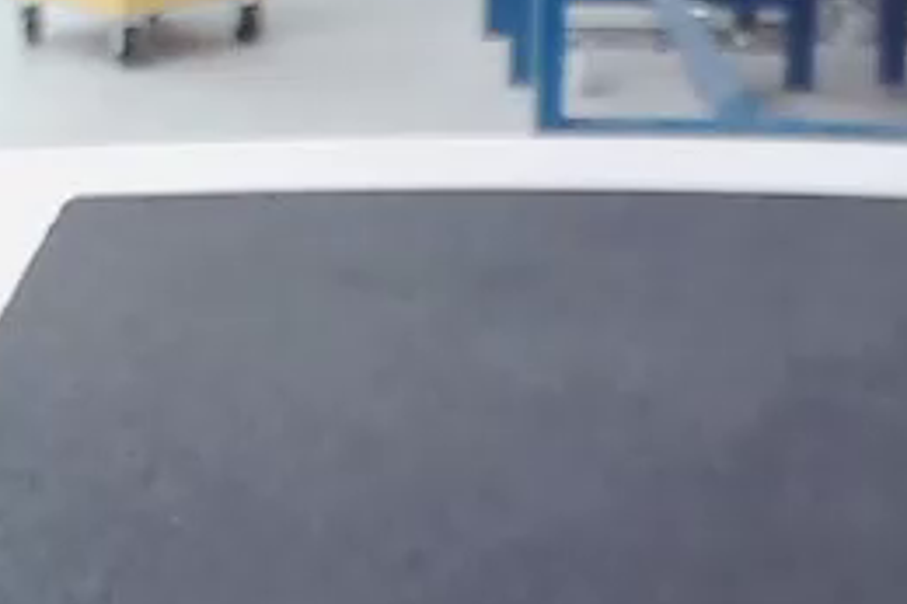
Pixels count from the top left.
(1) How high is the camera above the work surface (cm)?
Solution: 27.1 cm
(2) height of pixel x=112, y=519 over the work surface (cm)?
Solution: 0.0 cm
